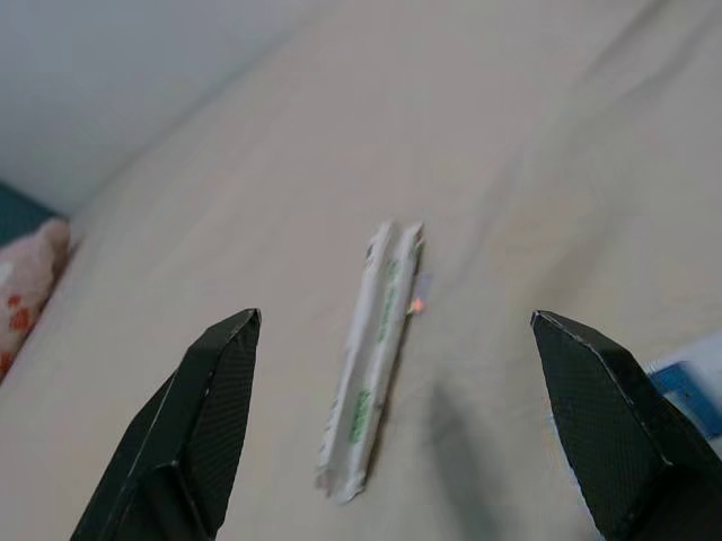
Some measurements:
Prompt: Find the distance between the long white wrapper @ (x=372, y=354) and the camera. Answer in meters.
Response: roughly 0.216 m

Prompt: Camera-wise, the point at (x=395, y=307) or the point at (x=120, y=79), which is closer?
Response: the point at (x=395, y=307)

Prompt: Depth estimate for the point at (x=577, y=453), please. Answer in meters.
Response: roughly 0.089 m

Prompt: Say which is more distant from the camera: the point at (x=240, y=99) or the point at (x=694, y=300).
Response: the point at (x=240, y=99)

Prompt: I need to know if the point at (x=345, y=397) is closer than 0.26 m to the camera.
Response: yes

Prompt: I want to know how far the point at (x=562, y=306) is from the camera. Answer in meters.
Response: roughly 0.170 m

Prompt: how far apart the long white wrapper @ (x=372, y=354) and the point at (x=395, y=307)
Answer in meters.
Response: roughly 0.026 m

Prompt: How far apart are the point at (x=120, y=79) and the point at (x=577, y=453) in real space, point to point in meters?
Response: roughly 1.017 m

